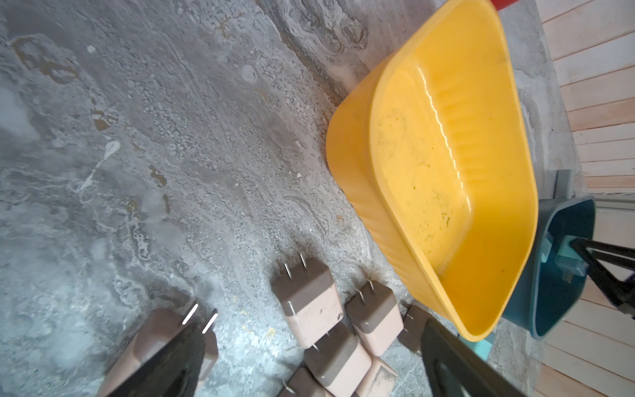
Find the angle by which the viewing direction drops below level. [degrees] 59
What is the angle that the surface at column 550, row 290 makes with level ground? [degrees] 80
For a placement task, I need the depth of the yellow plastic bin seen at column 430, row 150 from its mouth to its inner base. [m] 0.06
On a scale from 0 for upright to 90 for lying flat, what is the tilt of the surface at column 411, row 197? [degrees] 89
